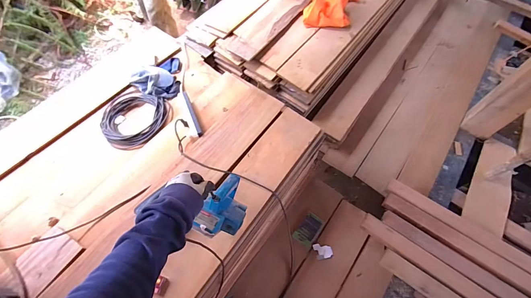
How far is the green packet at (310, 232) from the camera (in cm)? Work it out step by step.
Edges: (318, 217), (299, 243)
Real size ≈ 15.5 cm
Apparent size = √((318 − 299)² + (243 − 217)²) = 32 px
Focal length ≈ 290 px
Distance = focal length × real size ÷ apparent size = 290 × 15.5 ÷ 32 = 140.5 cm
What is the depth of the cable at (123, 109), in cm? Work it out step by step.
Edges: (101, 120), (167, 120)
Real size ≈ 30.3 cm
Apparent size = 167 − 101 = 66 px
Distance = focal length × real size ÷ apparent size = 290 × 30.3 ÷ 66 = 133.1 cm
